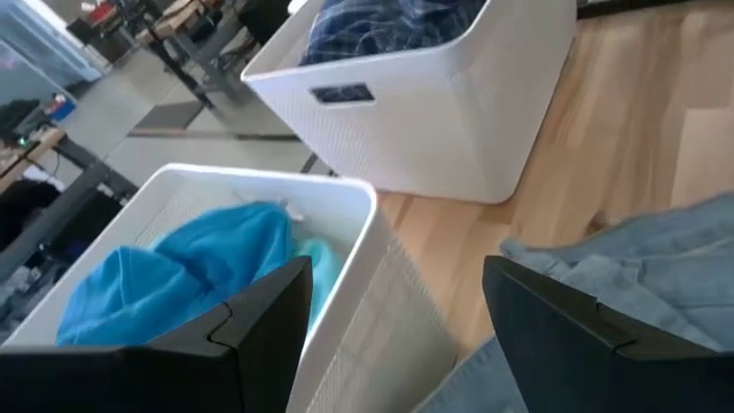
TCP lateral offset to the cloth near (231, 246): Left: 114mm
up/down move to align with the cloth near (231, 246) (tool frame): Down: 64mm
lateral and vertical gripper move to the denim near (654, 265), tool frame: Right: 213mm; down: 84mm
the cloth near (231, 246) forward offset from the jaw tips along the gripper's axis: 154mm
